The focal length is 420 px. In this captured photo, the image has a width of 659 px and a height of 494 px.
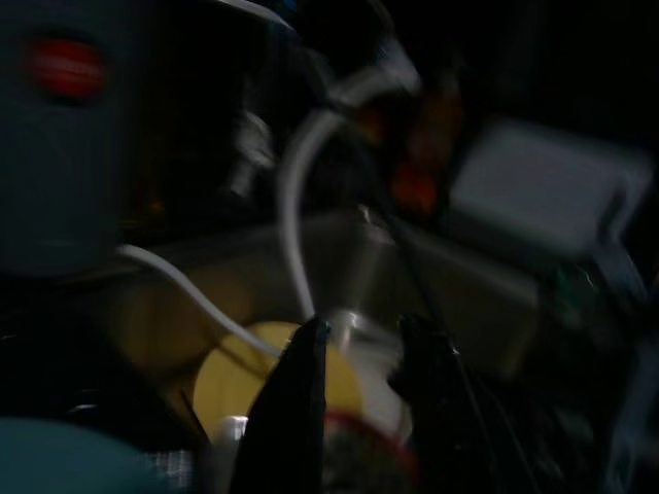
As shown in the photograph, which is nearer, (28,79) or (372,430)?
(28,79)

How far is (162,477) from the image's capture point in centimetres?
19.5

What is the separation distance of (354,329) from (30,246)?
1.643 feet

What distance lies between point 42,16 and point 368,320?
1.957 feet

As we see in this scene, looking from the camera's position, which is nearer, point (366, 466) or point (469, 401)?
point (469, 401)

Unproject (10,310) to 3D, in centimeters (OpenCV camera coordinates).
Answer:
(-22.2, 4.1, 28.1)

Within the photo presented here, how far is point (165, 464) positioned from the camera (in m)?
0.215

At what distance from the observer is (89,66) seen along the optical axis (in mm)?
260

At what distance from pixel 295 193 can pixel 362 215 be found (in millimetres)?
278

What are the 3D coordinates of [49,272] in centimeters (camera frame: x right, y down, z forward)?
(-22.1, 1.7, 31.8)

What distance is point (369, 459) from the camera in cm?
48.1

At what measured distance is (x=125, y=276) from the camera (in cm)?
39.1

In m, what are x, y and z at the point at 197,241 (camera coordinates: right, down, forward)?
(-0.153, -0.010, 0.459)

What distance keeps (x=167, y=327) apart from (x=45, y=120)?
255mm

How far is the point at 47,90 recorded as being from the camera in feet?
0.836

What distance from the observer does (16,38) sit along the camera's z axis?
23.8 centimetres

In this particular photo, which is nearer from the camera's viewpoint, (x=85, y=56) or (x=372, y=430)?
(x=85, y=56)

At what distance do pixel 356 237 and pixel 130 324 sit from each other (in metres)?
0.371

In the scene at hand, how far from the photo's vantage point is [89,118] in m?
0.277

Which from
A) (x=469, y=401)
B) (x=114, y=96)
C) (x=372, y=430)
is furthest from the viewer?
(x=372, y=430)

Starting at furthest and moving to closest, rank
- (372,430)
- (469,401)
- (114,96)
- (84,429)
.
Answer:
1. (372,430)
2. (114,96)
3. (84,429)
4. (469,401)

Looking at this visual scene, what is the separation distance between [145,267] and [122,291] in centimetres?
3.2

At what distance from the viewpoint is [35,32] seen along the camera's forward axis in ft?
0.786
